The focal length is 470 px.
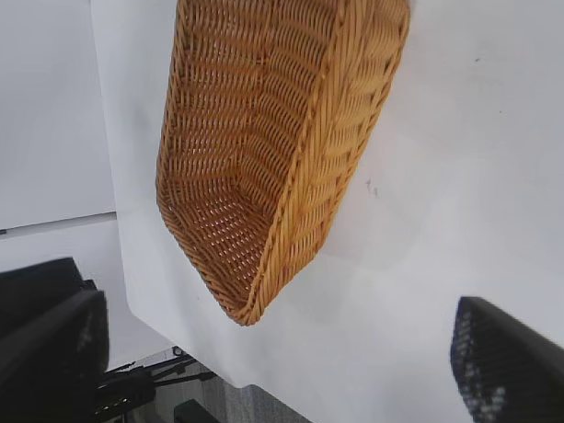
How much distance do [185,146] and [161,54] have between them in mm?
250

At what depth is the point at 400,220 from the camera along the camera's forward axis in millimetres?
337

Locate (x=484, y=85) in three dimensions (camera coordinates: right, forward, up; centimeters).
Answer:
(11.8, 27.7, 7.4)

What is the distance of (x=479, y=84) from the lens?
0.913 feet

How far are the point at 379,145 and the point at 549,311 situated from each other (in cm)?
14.9

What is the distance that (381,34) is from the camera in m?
0.269

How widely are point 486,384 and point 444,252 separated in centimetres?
21.6

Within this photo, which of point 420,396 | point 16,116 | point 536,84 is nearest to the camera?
point 536,84

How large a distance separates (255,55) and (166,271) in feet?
1.364

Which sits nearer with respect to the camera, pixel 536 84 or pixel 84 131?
pixel 536 84

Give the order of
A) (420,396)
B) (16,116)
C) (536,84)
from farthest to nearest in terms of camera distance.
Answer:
(16,116)
(420,396)
(536,84)

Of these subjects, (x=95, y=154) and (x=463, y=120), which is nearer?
(x=463, y=120)

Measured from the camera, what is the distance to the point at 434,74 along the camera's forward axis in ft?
0.981

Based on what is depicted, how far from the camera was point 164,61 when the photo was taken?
0.604m

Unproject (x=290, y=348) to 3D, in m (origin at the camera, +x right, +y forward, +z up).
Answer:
(0.008, 0.474, -0.137)

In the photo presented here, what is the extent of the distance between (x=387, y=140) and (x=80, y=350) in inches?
10.68

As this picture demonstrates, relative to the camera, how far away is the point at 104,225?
2.993 ft

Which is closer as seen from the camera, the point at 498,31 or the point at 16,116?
the point at 498,31

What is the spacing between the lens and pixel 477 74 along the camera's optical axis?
27.9cm

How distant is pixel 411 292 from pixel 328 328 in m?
0.106

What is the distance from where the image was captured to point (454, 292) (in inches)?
12.27

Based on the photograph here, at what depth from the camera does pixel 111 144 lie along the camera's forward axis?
809mm

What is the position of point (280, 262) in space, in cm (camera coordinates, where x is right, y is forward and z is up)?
(-0.1, 31.4, -3.4)
